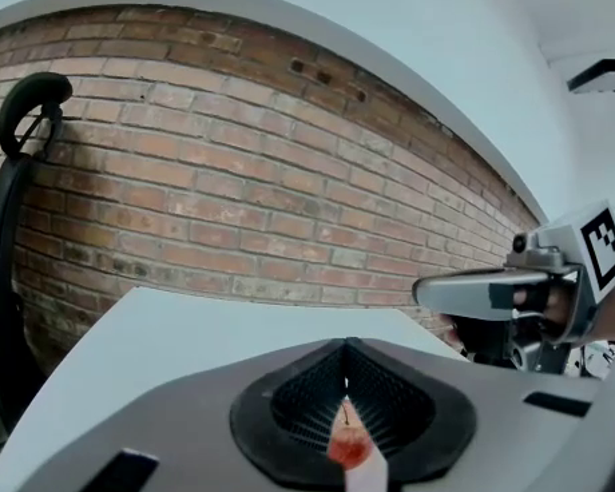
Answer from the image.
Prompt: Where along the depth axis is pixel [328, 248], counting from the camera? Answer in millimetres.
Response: 551 mm

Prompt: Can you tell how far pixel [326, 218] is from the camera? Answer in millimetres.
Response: 532 mm

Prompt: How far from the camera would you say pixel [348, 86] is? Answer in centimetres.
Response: 46 cm

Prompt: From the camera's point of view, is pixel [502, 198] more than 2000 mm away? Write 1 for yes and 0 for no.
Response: 0

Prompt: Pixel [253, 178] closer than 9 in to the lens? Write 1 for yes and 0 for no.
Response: 0

